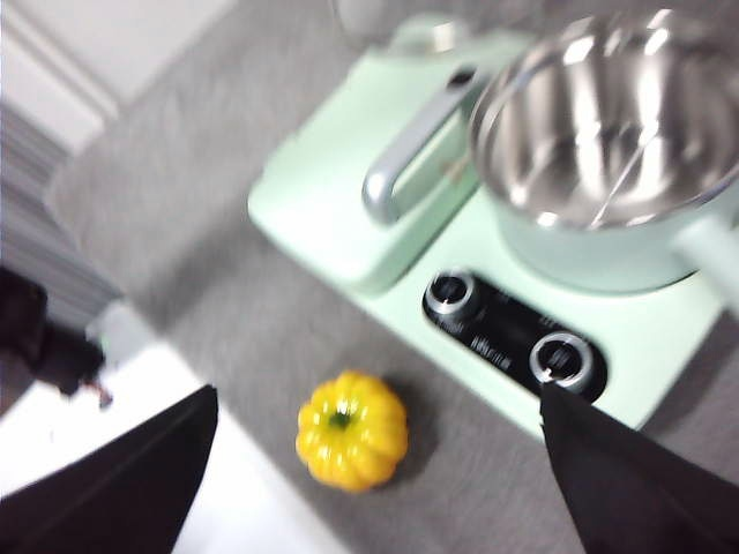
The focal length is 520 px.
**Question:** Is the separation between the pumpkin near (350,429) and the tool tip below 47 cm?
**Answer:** yes

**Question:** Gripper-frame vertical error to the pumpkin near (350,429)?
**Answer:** 15.7 cm down

